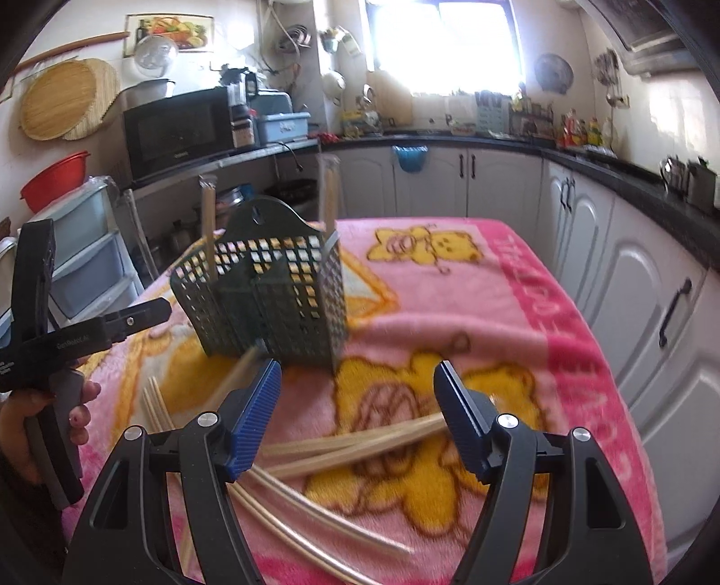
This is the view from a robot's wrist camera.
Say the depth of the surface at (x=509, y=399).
about 21.3 centimeters
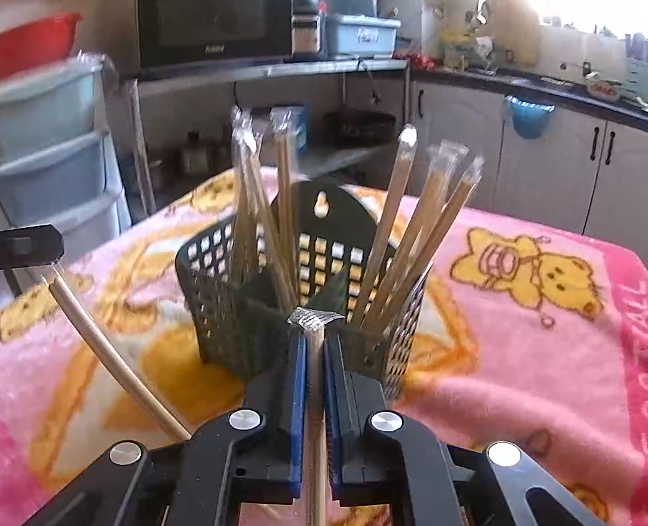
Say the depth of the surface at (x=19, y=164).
about 60.2 centimeters
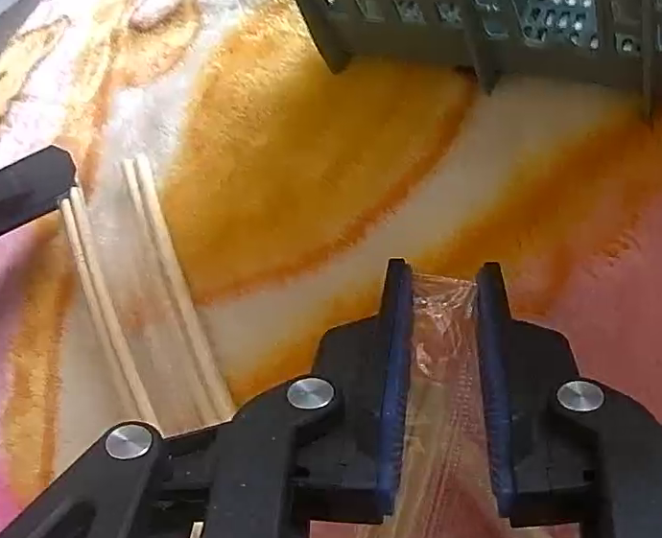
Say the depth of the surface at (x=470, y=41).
about 15.0 centimeters
